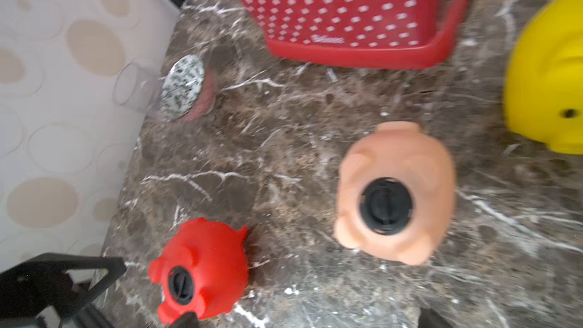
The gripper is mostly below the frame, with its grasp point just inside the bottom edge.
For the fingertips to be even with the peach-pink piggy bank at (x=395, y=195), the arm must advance 11 cm.
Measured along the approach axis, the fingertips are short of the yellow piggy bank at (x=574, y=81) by 11 cm.
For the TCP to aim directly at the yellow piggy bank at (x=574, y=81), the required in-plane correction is 18 cm to the right and 8 cm up.
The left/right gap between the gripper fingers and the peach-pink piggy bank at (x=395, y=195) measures 7 cm to the right.
